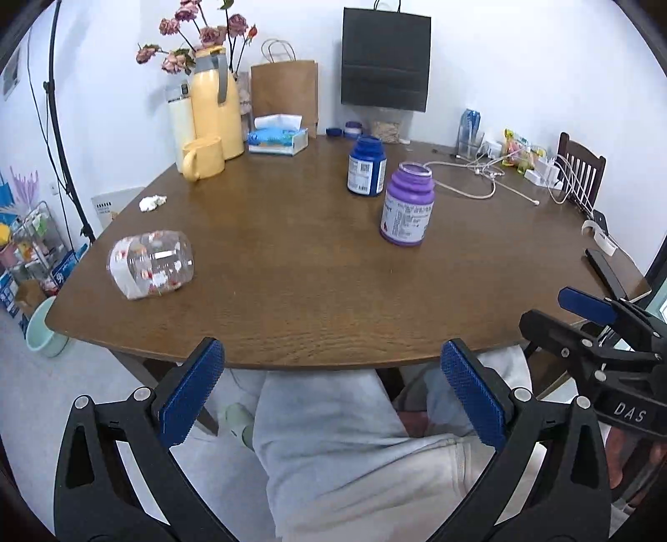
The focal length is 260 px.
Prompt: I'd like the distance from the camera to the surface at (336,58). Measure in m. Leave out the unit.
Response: 0.610

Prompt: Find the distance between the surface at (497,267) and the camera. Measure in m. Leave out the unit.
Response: 0.323

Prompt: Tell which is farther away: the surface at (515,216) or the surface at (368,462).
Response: surface at (515,216)

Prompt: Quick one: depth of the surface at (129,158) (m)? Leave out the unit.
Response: 0.778

